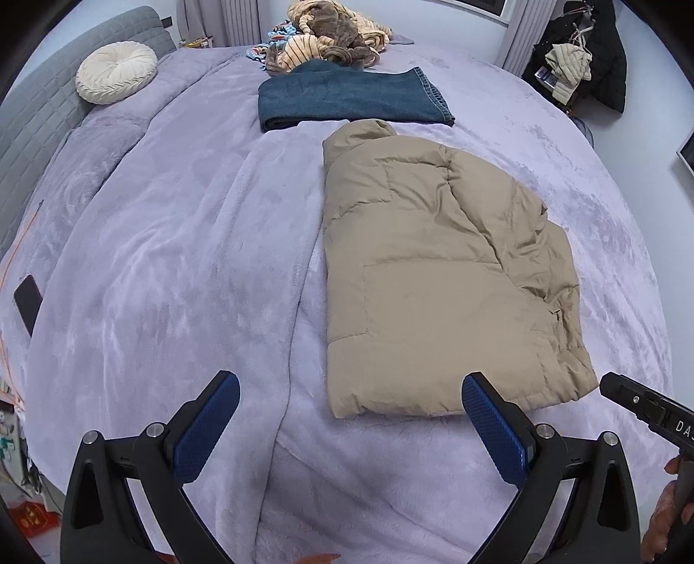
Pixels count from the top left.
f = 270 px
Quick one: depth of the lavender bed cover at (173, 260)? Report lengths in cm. Relative to the camera, the lavender bed cover at (173, 260) sits at a depth of 30.2 centimetres.
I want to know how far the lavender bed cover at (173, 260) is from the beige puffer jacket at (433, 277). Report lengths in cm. Measured point to point, the lavender bed cover at (173, 260) and the beige puffer jacket at (433, 277) are 32.1 centimetres apart.
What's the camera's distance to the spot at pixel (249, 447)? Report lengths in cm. The camera sees the spot at pixel (249, 447) at a depth of 23.2 centimetres.
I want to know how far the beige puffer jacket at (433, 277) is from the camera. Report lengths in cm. Looking through the camera, the beige puffer jacket at (433, 277) is about 21.3 centimetres away.
